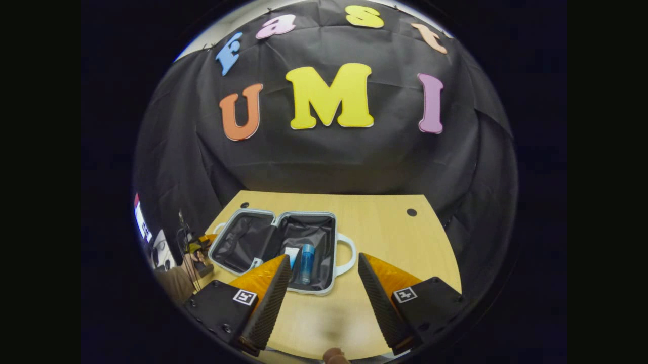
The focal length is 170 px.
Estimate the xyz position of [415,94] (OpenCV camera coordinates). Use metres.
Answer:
(0.376, -0.433, 0.487)

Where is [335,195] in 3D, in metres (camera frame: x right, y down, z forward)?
(0.050, 0.065, 0.809)

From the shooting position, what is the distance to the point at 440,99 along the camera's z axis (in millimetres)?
466

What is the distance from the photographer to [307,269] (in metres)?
0.40

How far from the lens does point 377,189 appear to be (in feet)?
2.58

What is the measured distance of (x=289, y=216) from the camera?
579 millimetres

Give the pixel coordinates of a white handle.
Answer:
[346, 254]

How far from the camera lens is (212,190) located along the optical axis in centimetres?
95.8

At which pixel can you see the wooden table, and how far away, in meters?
(385, 237), 0.539 meters

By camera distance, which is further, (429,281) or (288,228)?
(288,228)

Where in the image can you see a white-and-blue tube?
[290,252]

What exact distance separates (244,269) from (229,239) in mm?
177

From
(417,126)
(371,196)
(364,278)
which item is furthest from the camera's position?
(371,196)

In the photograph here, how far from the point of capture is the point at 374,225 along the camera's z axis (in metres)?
0.60

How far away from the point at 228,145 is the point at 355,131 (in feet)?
2.44

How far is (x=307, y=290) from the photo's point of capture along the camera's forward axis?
13.38 inches

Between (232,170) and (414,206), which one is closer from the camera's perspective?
(414,206)

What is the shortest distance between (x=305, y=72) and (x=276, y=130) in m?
0.35

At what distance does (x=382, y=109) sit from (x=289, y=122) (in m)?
0.42

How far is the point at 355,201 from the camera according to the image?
0.75 m
